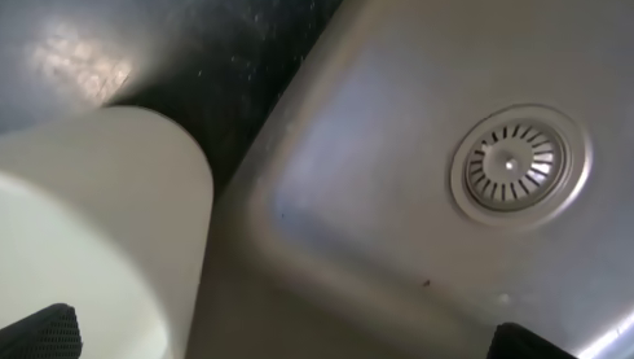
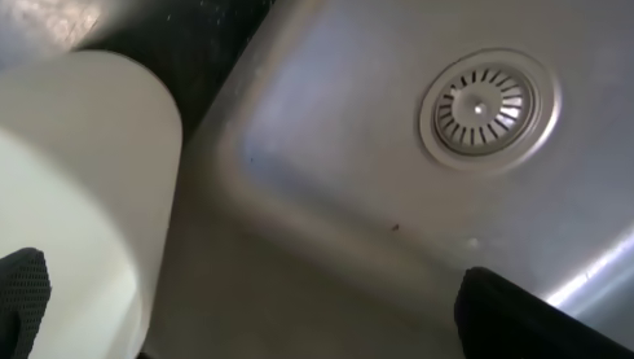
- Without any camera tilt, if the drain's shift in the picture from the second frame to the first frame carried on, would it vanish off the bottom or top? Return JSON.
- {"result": "bottom"}
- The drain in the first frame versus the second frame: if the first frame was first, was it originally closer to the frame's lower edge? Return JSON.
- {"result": "yes"}
